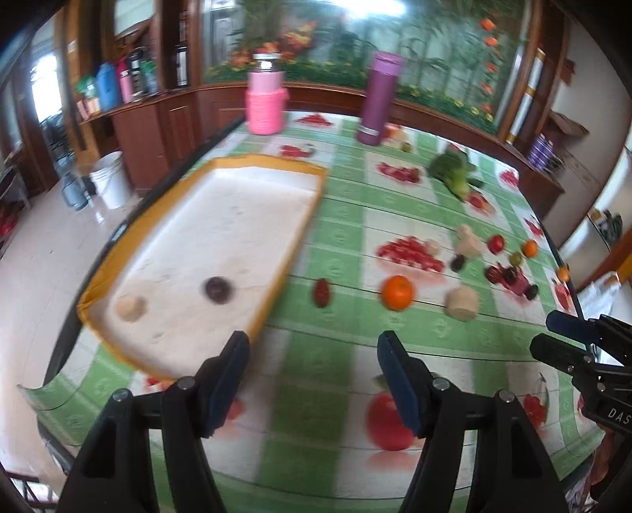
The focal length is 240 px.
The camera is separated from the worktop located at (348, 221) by 31 centimetres.
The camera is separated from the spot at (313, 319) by 22 centimetres.
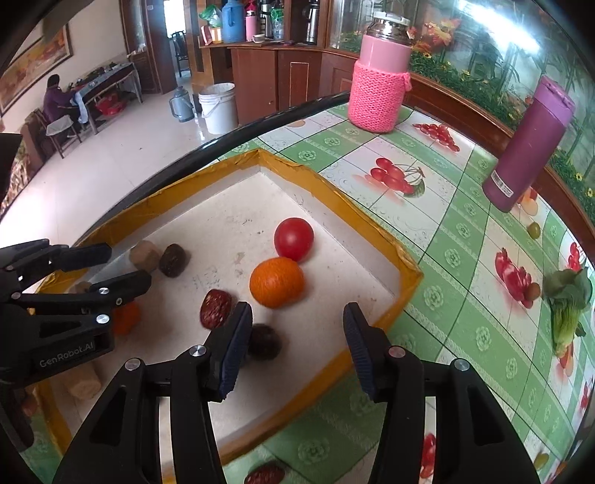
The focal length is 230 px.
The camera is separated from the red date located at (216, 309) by 14 centimetres.
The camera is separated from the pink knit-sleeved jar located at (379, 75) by 21 centimetres.
